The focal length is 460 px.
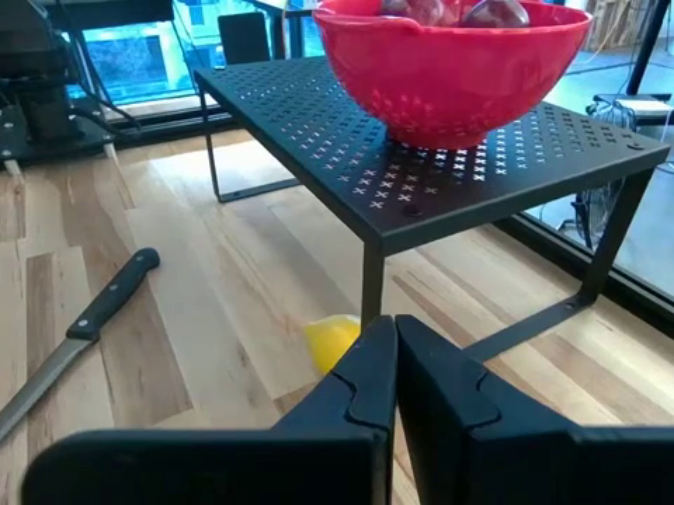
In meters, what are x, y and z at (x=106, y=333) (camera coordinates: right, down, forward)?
(-0.168, 0.059, 0.338)

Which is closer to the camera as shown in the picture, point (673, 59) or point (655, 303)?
point (655, 303)

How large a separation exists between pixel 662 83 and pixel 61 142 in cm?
404.3

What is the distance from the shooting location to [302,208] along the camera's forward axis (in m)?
0.488

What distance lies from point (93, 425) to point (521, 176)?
284mm

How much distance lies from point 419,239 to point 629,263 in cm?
196.6

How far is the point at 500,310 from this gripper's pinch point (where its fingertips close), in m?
0.271

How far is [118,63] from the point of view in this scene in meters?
3.049

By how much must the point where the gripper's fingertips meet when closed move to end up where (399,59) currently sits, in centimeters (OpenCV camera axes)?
(1.3, -10.7, 9.7)

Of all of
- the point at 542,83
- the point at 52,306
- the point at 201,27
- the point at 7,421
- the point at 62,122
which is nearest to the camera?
the point at 542,83

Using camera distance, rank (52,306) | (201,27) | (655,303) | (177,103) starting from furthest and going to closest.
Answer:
1. (201,27)
2. (177,103)
3. (52,306)
4. (655,303)

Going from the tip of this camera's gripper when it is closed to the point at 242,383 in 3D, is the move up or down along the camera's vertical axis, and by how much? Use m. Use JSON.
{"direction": "down", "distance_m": 0.067}

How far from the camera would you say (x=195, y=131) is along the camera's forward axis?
0.659 m

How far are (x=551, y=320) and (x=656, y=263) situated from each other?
184.3 centimetres

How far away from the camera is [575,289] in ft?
1.224

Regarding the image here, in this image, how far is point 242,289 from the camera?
0.378 m

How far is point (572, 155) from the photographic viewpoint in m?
0.264

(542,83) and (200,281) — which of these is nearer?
(542,83)

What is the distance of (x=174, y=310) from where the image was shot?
35.7 centimetres

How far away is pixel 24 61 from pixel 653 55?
4421 mm

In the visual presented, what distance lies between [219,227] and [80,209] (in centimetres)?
15.8

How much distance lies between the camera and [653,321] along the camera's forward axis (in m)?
0.335

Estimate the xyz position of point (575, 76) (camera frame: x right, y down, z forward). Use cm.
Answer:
(203.2, -150.5, 378.0)

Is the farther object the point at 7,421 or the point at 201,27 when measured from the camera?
the point at 201,27

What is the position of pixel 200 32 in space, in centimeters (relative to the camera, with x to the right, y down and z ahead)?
(-100.3, -161.5, 338.1)

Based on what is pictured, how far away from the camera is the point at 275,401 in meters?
0.287

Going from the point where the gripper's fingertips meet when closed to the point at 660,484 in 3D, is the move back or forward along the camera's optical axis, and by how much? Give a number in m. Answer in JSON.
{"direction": "back", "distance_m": 0.074}
